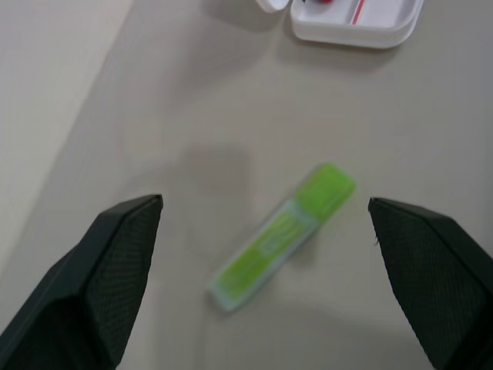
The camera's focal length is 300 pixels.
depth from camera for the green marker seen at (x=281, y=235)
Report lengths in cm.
Approximately 18.9 cm
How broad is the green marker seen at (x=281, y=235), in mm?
Approximately 26 mm
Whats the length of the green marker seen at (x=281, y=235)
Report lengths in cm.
Approximately 11.4 cm
